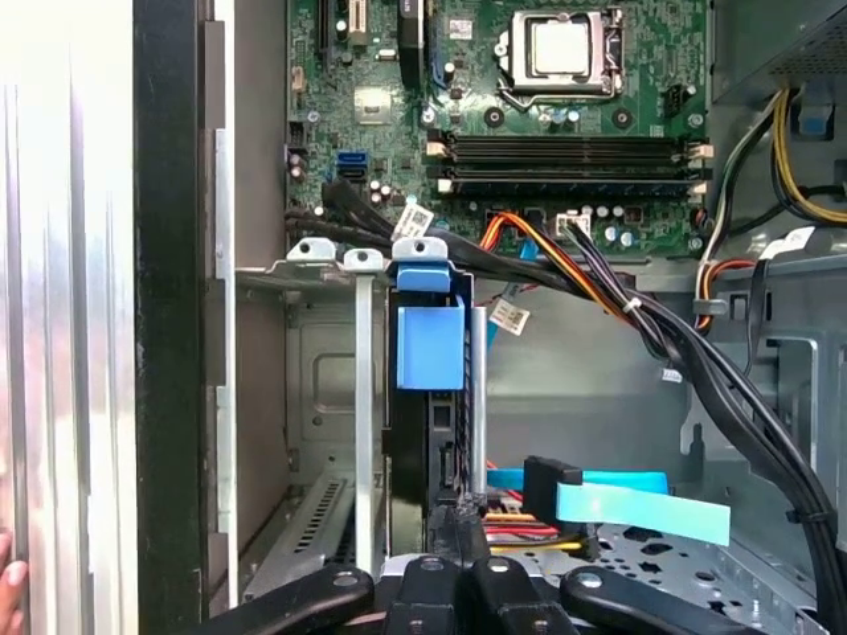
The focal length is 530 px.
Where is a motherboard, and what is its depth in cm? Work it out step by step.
Pixel: (466, 109)
Edge pixels: (289, 128), (706, 128)
Span in the image = 706 - 289 = 417 px
Physical span: about 24.4 cm
Distance from the camera = focal length * physical span / span in the image = 530 * 24.4 / 417 = 31.0 cm
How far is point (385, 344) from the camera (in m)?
0.171
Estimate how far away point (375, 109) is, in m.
0.303
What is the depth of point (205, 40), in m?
0.150
